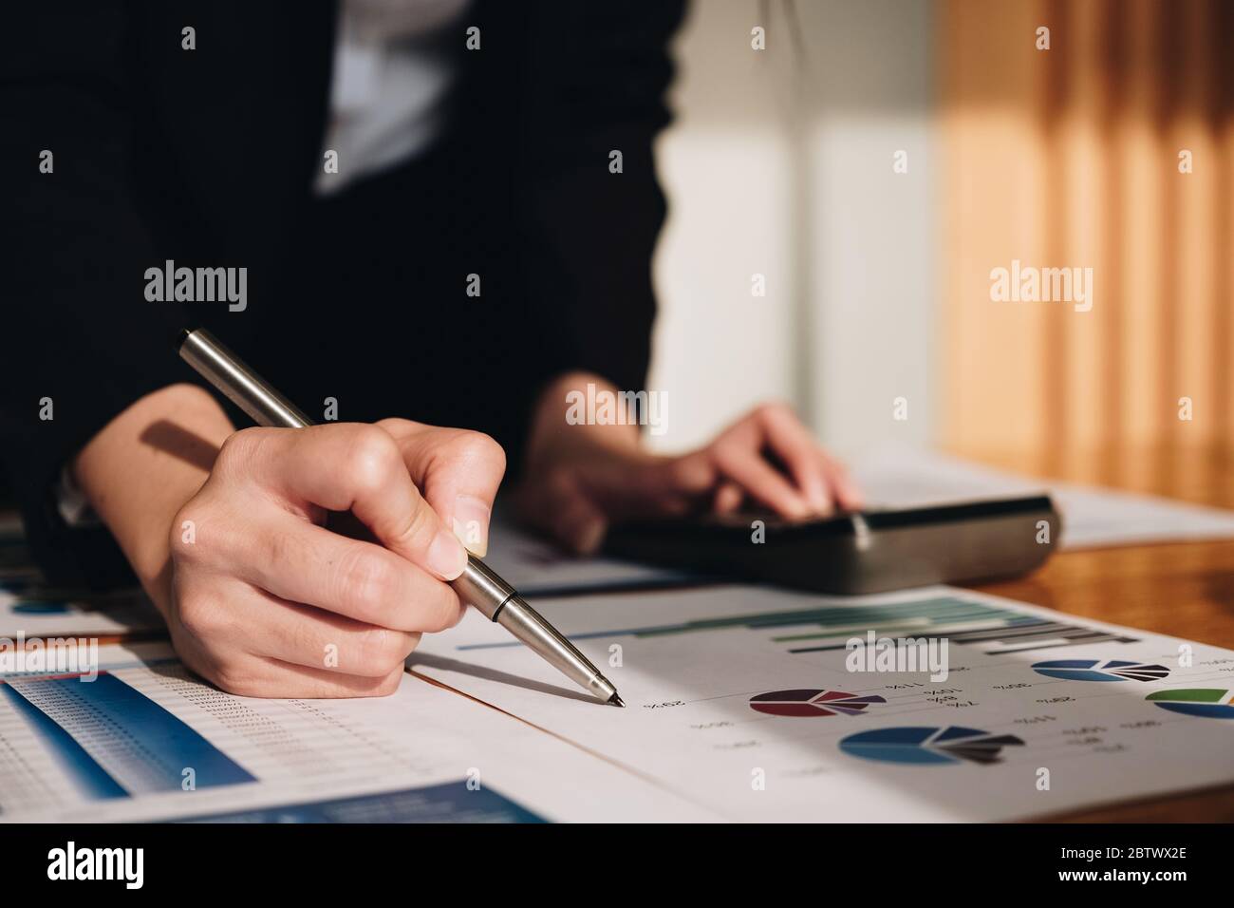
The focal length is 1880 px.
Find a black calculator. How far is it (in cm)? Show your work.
Pixel: (856, 543)
Edge pixels: (605, 551), (1056, 540)
Apparent size = √((1056 − 605)² + (551 − 540)²) = 451 px
Physical size ≈ 13.8 cm
Distance = focal length × physical size ÷ apparent size = 1880 × 13.8 ÷ 451 = 57.5 cm
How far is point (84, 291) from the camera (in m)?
0.547
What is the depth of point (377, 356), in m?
0.823
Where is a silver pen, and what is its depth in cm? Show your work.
Pixel: (476, 570)
Edge pixels: (180, 336), (621, 703)
Apparent size = √((621 − 180)² + (703 − 336)²) = 574 px
Physical size ≈ 13.9 cm
Distance = focal length × physical size ÷ apparent size = 1880 × 13.9 ÷ 574 = 45.5 cm
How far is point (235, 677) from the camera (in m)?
0.451
